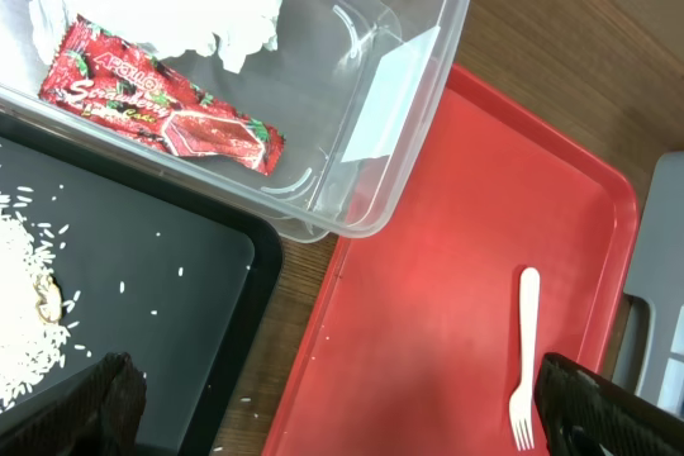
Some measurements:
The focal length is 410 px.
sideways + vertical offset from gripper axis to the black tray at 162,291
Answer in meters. Aligning the claw with the black tray at 162,291 in the tool frame takes 0.111 m to the left and 0.076 m down.
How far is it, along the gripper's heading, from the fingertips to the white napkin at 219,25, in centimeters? Around 20.0 cm forward.
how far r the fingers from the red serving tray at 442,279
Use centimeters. The gap is 25.6 cm.
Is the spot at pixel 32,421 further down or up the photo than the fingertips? In the photo, the spot at pixel 32,421 appears further down.
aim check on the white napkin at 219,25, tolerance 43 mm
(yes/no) no
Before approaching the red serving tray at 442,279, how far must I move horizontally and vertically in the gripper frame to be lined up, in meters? Go 0.084 m to the right and 0.113 m down.
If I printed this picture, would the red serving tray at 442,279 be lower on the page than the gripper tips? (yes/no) No.
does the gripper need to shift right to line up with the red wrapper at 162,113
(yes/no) no
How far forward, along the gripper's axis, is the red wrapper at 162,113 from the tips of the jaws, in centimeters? It's 17.9 cm.
